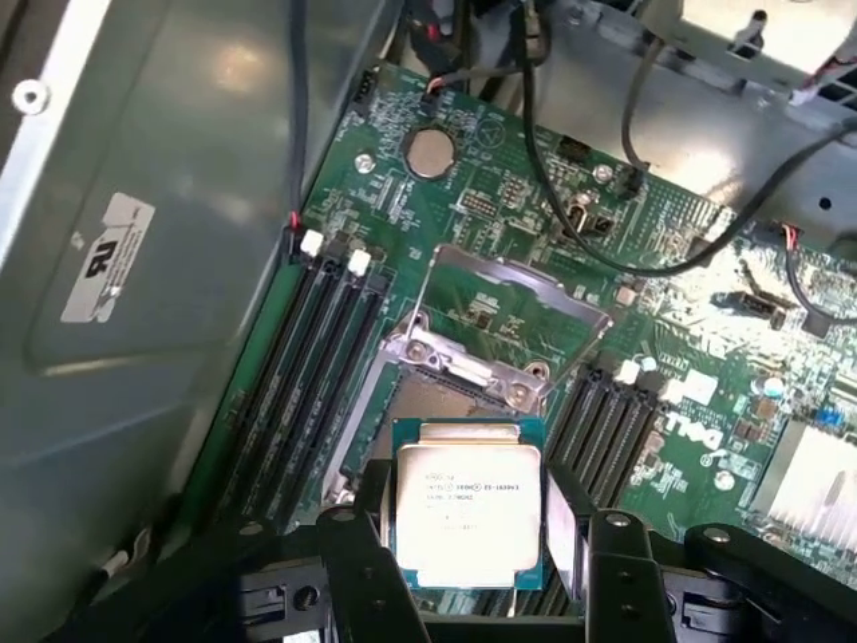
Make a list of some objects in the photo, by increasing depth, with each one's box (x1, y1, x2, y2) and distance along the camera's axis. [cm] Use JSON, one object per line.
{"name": "black cable", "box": [287, 0, 309, 228], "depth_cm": 15.1}
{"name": "black cable", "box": [785, 240, 857, 327], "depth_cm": 21.0}
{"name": "metal CPU socket bracket", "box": [403, 245, 612, 413], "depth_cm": 22.0}
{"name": "black RAM slot", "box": [242, 264, 340, 513], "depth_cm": 22.1}
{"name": "black RAM slot", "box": [600, 398, 661, 506], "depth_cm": 22.3}
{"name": "black RAM slot", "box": [546, 372, 591, 462], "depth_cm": 22.3}
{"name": "black RAM slot", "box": [572, 384, 629, 496], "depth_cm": 22.4}
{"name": "black RAM slot", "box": [592, 391, 652, 506], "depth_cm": 22.4}
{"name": "black RAM slot", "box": [557, 371, 609, 463], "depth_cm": 22.5}
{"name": "black RAM slot", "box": [217, 263, 317, 510], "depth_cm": 22.5}
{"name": "green computer motherboard", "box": [183, 67, 857, 587], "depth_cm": 22.6}
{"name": "black RAM slot", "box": [533, 572, 565, 615], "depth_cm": 22.6}
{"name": "black RAM slot", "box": [260, 284, 360, 512], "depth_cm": 22.7}
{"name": "black RAM slot", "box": [516, 591, 542, 616], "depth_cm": 22.7}

